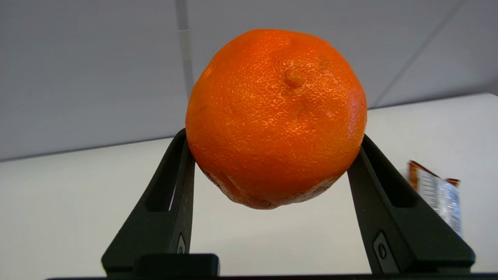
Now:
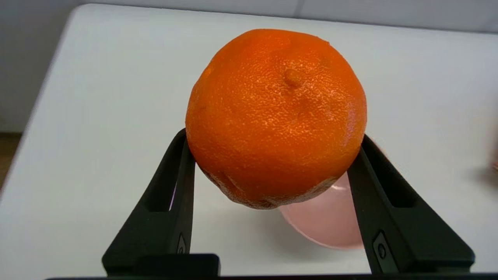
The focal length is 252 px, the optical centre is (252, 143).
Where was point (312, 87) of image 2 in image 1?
moved
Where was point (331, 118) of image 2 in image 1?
moved
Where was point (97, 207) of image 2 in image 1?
out of view
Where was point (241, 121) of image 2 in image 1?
moved
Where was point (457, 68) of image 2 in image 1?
hidden
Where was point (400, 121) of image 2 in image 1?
[326, 232]
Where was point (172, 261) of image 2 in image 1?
on the gripper
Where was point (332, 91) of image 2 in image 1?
moved
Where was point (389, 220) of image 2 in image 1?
on the gripper
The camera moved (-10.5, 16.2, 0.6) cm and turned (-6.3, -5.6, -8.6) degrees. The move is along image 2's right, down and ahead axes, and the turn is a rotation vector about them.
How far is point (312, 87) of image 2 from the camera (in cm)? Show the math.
Same point in image 1: it moved, so can't triangulate
Depth ≈ 8.0 cm
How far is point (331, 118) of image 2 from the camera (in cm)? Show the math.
Same point in image 1: it moved, so can't triangulate
Depth ≈ 8.0 cm
